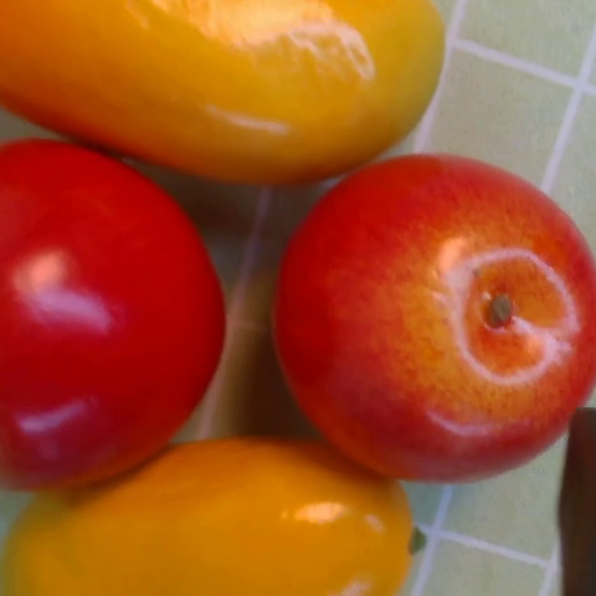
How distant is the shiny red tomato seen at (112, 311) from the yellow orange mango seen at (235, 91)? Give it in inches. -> Roughly 2.1 inches in a straight line.
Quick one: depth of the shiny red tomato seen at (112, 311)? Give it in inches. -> Its depth is about 6.4 inches.
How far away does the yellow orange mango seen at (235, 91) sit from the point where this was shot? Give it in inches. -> Roughly 6.5 inches from the viewpoint.
